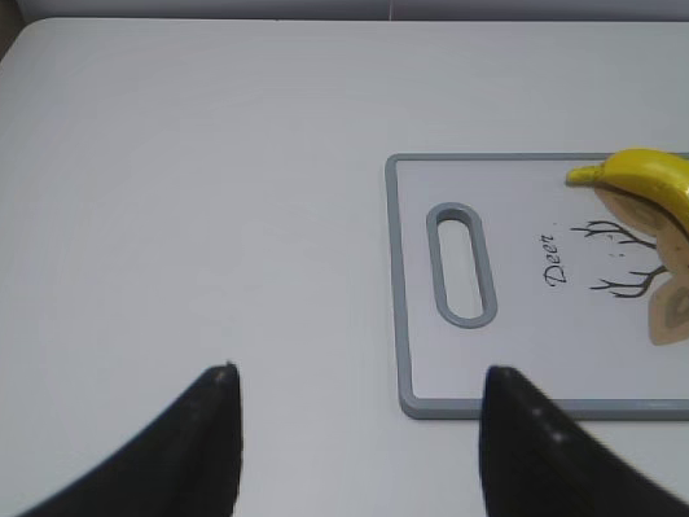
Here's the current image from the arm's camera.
distance from camera to the spot at pixel <539, 358> (cm) ... 39.7
farther from camera (the spot at pixel <1, 34> vs the spot at pixel <181, 148>) ... spot at pixel <1, 34>
camera depth of the spot at pixel <127, 104> (cm) ... 58.9
range to the spot at pixel <438, 327> (cm) ... 41.4
